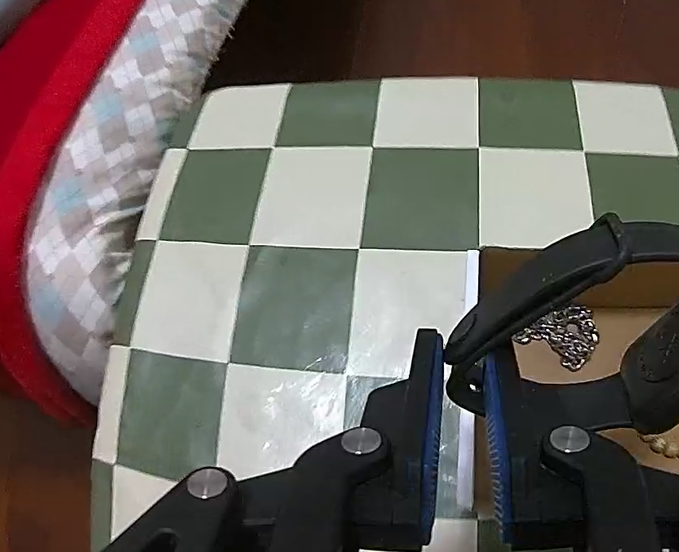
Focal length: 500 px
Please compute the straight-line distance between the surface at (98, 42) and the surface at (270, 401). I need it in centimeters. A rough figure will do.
Best guess: 37 centimeters.
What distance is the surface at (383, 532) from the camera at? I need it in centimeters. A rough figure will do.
7 centimeters.
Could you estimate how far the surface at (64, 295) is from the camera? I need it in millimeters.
Close to 342 millimeters.
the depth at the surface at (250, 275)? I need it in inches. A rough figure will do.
Maybe 13 inches.
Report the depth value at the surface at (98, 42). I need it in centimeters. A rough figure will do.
41 centimeters from the camera.
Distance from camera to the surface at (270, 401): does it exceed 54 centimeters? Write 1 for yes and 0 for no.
0
